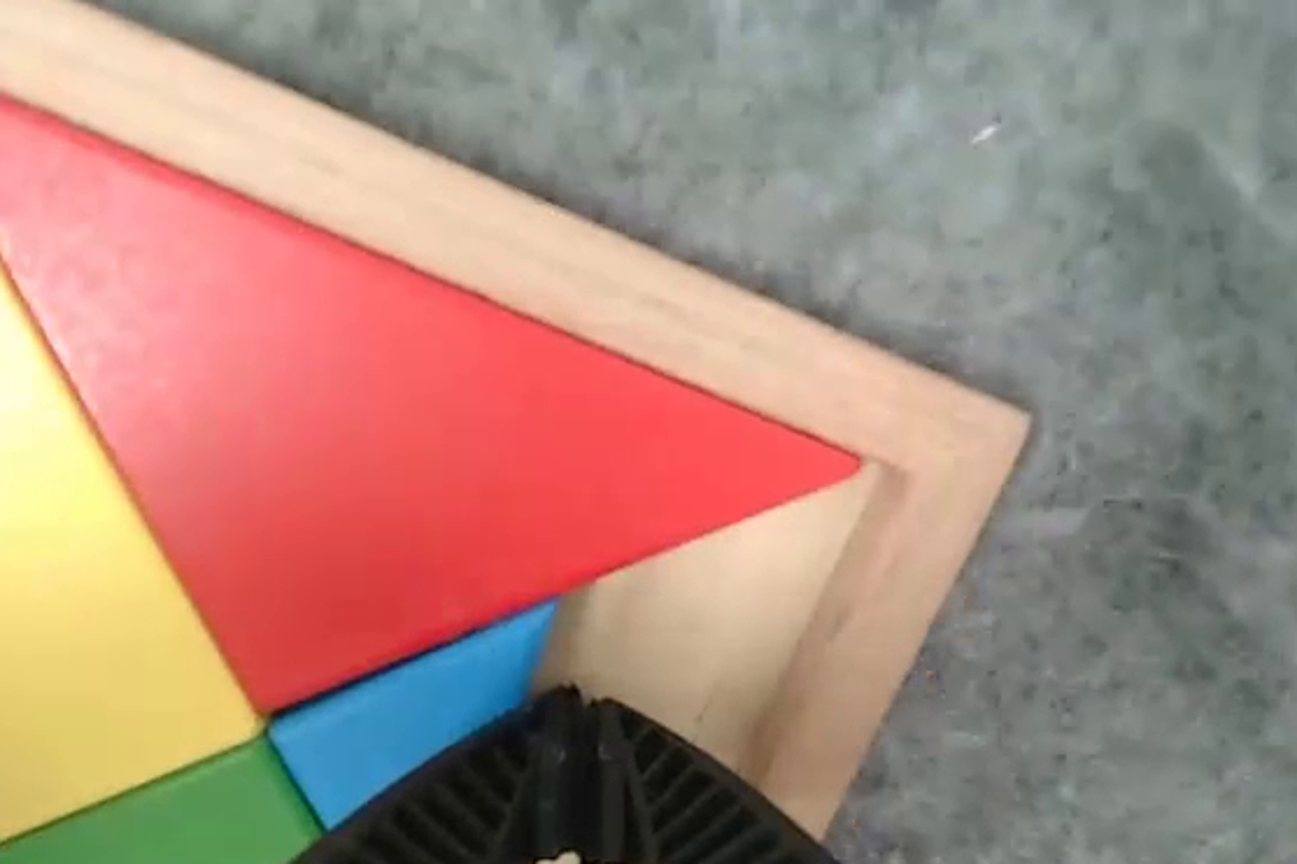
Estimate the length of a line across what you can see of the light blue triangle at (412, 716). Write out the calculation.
True size ≈ 2.9 cm
Edges: (291, 777), (541, 652)
Apparent size = √((541 − 291)² + (777 − 652)²) = 280 px
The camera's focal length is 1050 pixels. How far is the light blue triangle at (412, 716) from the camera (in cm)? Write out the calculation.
Depth = focal length × true size / apparent size = 1050 × 2.9 / 280 = 10.9 cm
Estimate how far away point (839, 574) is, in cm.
11.7
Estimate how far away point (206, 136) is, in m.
0.095
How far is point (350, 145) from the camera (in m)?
0.096
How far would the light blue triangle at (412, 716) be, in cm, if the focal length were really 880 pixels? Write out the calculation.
Depth = focal length × true size / apparent size = 880 × 2.9 / 280 = 9.1 cm
